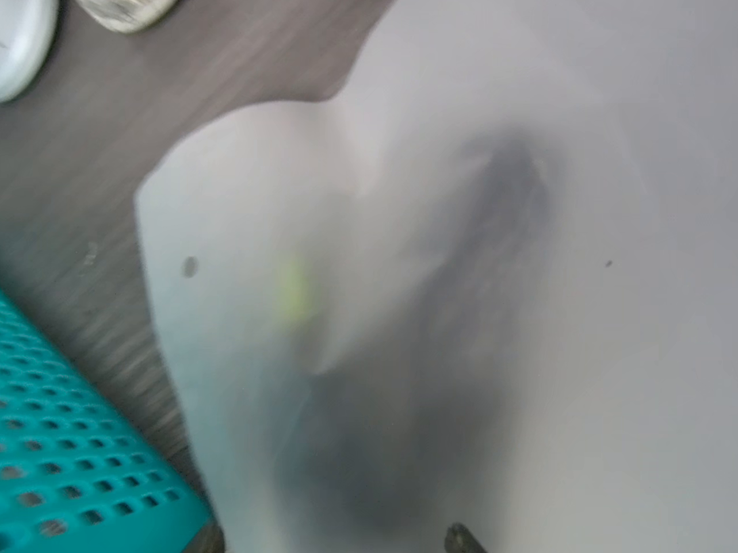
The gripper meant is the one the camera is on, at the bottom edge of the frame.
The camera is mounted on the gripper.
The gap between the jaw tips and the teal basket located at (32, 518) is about 0.090 metres.
